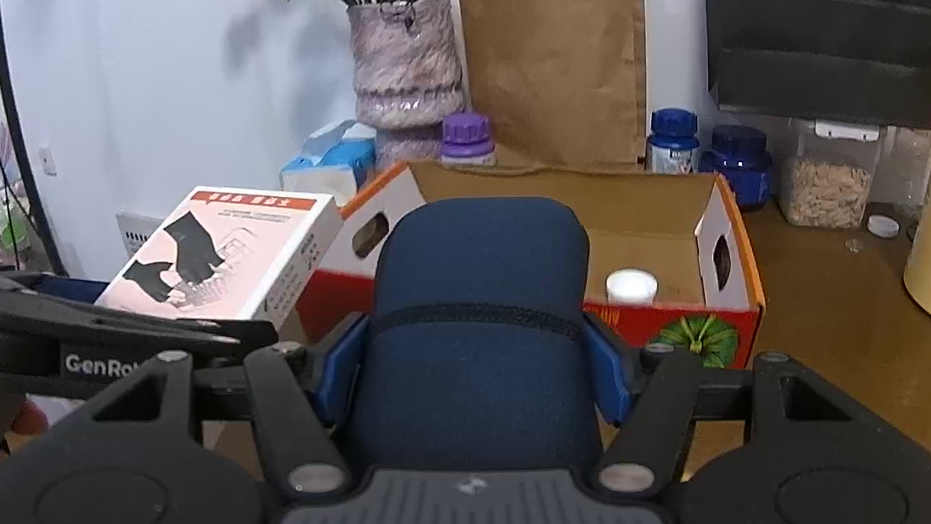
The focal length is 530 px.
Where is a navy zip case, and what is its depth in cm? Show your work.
Position in the image: (480, 275)
Endpoints: (367, 338), (584, 330)
Span in pixels = sqrt((584 - 367)^2 + (338 - 330)^2) = 217 px
Physical span ≈ 5.0 cm
Distance from the camera = focal length * physical span / span in pixels = 530 * 5.0 / 217 = 12.2 cm
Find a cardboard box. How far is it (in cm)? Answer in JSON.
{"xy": [615, 197], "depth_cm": 50.7}
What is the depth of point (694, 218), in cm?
48.9
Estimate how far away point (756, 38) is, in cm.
44.1
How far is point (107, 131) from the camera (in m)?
1.008
